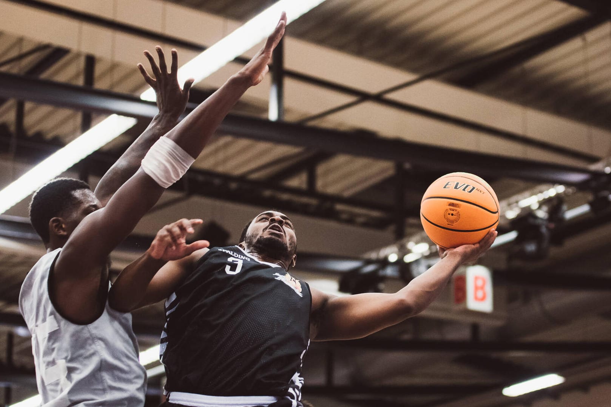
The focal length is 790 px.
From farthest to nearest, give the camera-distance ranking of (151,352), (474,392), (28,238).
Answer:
(474,392) → (151,352) → (28,238)

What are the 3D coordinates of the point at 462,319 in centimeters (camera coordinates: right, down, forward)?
(251, 185, 1259)

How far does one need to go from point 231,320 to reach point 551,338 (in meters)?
12.5

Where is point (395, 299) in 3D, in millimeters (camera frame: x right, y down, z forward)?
(373, 399, 3262)

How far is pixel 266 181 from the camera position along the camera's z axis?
1224cm

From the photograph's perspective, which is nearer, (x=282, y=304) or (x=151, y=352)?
(x=282, y=304)

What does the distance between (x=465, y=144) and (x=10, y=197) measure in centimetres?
596

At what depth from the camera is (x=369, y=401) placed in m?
18.0

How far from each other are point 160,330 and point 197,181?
7.44 ft

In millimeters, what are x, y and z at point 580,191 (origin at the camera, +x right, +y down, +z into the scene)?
(3016, -137, 8625)

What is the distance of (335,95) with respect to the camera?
931 centimetres

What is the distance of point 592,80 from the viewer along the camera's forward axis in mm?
9664

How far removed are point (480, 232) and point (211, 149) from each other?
320 inches

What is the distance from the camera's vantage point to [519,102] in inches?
397

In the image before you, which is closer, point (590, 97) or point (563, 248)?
point (590, 97)

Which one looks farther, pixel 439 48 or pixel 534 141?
pixel 534 141

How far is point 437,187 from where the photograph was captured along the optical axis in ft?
12.1

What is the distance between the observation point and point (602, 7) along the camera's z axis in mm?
7281

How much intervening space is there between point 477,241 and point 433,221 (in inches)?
8.5

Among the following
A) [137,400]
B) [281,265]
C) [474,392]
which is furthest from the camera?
[474,392]

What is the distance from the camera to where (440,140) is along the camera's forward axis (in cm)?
1065

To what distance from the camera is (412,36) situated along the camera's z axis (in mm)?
8633

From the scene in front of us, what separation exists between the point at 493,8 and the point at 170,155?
642 centimetres
